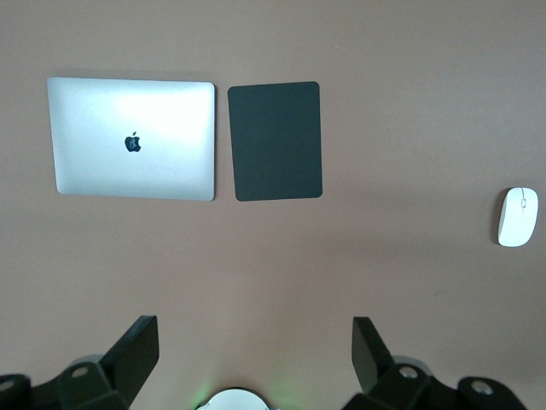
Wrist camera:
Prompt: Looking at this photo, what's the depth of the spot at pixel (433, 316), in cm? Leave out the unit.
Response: 67.2

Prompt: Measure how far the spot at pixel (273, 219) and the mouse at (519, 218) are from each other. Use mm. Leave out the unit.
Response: 451

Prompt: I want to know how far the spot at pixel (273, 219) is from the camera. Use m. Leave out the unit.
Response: 0.638

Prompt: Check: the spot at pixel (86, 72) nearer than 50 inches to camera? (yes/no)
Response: yes

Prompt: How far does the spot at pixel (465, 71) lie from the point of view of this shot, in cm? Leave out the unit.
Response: 57.4

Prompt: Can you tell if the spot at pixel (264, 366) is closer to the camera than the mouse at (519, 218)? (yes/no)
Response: no

